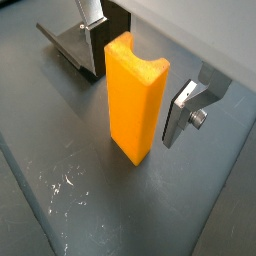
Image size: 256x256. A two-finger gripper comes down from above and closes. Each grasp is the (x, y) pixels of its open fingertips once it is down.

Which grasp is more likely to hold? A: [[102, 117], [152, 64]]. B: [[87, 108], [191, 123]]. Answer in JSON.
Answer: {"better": "A", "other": "slips"}

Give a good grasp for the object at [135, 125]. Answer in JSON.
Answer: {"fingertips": [[86, 84], [180, 96]]}

